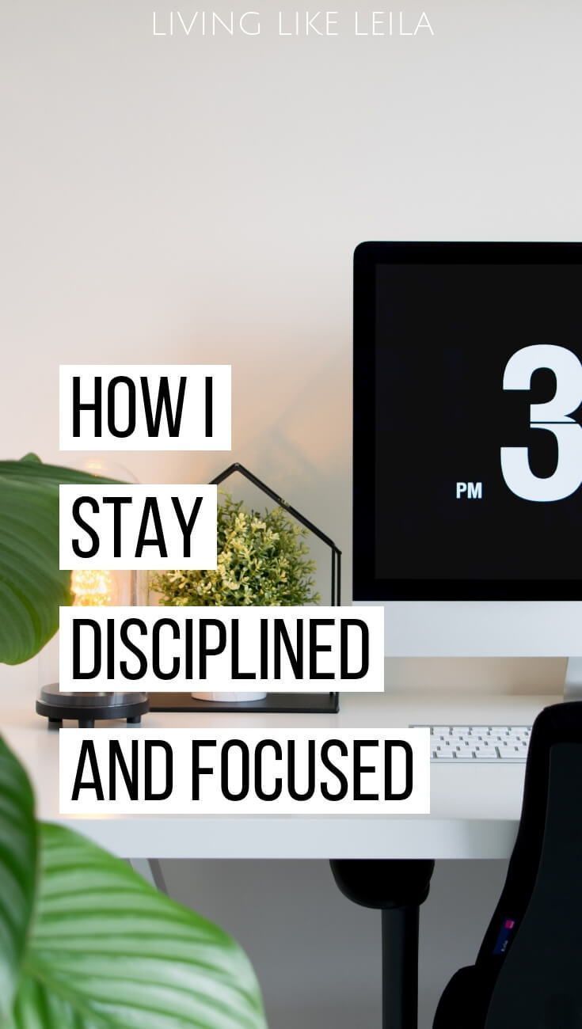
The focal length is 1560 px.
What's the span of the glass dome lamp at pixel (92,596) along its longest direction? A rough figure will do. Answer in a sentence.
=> From one end to the other, the glass dome lamp at pixel (92,596) is roughly 0.3 m.
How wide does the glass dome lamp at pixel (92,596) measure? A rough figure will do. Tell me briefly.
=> The glass dome lamp at pixel (92,596) measures 0.1 m across.
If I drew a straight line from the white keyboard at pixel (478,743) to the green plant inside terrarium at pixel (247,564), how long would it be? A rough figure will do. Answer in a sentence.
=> Going straight from the white keyboard at pixel (478,743) to the green plant inside terrarium at pixel (247,564) covers 0.3 m.
